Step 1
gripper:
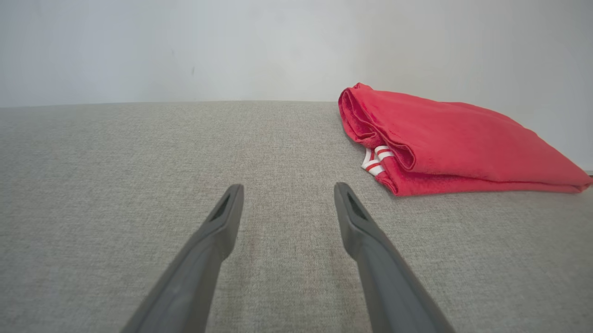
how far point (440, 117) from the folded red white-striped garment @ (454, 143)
1.8 inches
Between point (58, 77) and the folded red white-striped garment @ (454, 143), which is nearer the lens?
the folded red white-striped garment @ (454, 143)
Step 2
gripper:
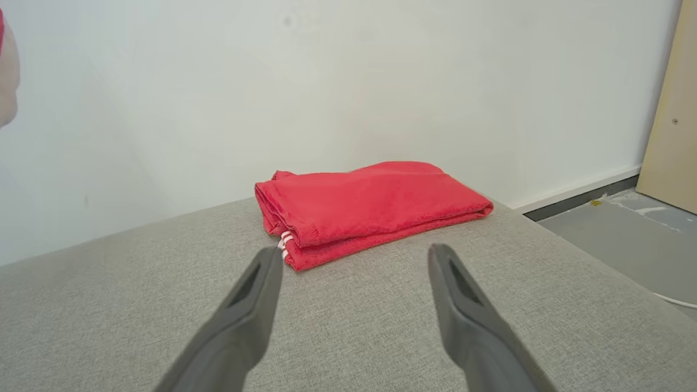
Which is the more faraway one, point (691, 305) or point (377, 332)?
point (691, 305)
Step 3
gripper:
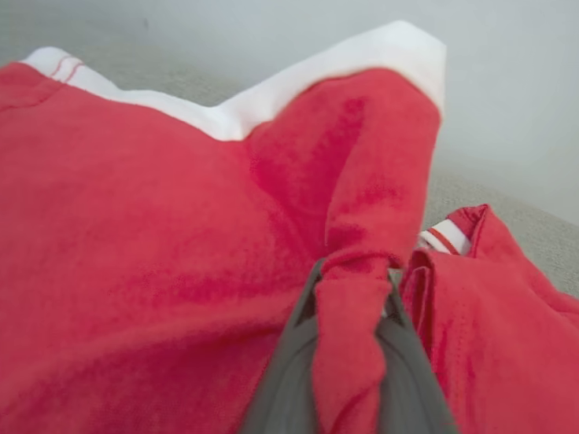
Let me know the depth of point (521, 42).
12.2 inches
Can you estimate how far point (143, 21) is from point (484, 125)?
14.1 inches
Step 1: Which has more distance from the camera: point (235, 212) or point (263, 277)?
point (263, 277)
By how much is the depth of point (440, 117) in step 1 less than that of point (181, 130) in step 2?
15.9 inches
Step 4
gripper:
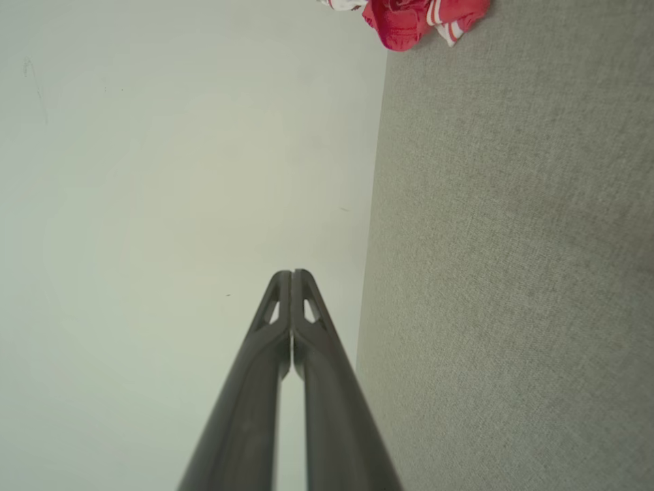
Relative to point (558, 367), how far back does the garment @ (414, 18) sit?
3.6 inches
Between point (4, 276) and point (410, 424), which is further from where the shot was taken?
point (4, 276)
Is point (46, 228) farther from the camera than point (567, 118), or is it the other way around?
point (46, 228)
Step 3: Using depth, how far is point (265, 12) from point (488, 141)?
9.8 inches
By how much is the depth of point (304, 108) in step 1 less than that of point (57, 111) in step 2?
9.7 inches
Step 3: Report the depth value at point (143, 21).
17.1 inches
